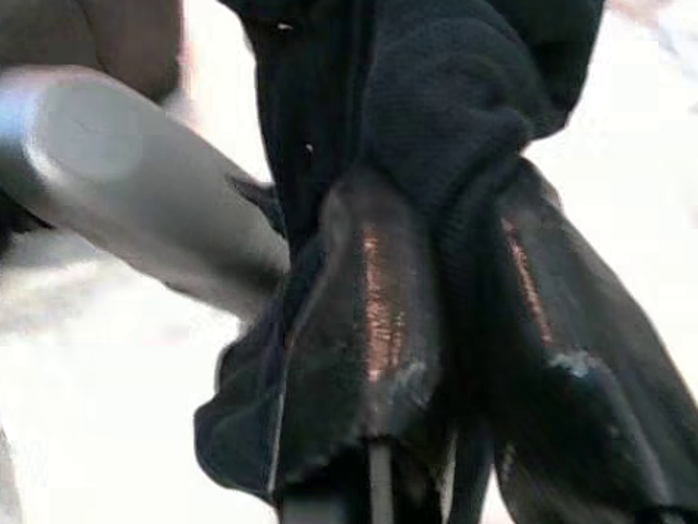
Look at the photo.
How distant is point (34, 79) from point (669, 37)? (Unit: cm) About 111.8 centimetres apart.
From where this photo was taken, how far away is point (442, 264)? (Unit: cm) 6.6 centimetres from the camera.
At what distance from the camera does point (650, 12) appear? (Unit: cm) Roughly 108.0 centimetres from the viewpoint.
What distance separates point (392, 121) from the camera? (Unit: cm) I'd estimate 7.6 centimetres.
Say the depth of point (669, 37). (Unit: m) Looks like 1.052 metres.
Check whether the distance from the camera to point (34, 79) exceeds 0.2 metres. Yes.
